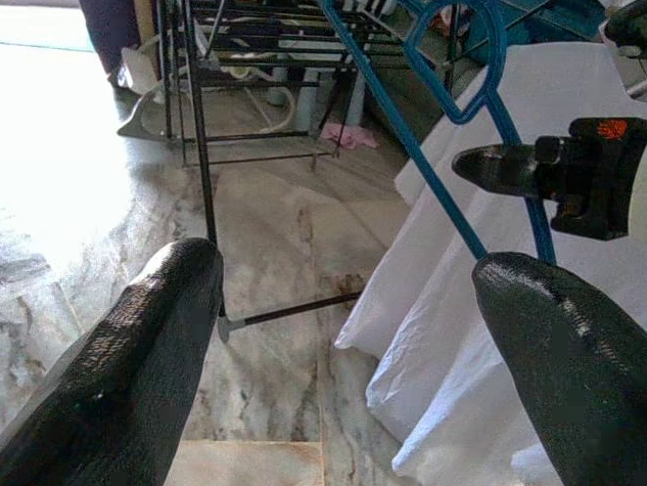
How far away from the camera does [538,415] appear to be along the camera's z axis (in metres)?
0.080

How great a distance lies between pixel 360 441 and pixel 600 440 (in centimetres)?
84.2

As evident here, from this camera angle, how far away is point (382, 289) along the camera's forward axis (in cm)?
80.8

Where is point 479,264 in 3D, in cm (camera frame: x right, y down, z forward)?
(3.8, 0.5, 9.9)

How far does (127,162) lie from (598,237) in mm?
1328

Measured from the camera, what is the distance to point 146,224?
1122 mm

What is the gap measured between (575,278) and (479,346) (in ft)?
1.784

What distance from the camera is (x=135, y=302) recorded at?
0.230ft

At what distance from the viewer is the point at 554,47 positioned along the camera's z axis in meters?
0.407

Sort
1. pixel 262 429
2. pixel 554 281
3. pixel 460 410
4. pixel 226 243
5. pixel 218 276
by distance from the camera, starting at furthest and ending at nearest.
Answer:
1. pixel 226 243
2. pixel 262 429
3. pixel 460 410
4. pixel 218 276
5. pixel 554 281

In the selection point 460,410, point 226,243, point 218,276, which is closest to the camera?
point 218,276

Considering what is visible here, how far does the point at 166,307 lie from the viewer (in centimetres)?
7.1

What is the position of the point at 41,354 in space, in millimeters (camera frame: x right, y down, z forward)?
(-557, 220, 825)

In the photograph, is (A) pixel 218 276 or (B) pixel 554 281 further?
(A) pixel 218 276

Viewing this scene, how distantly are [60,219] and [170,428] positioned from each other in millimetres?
1207

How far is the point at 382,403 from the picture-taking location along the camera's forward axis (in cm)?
81.1

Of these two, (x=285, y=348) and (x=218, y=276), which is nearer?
(x=218, y=276)

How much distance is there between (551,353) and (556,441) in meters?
0.016

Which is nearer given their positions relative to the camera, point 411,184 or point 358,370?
point 411,184

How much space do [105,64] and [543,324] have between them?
5.691 feet

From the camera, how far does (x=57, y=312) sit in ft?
2.934

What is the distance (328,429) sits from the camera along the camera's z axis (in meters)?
0.826

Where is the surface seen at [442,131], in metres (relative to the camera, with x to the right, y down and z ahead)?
(0.164, -0.152, 0.566)
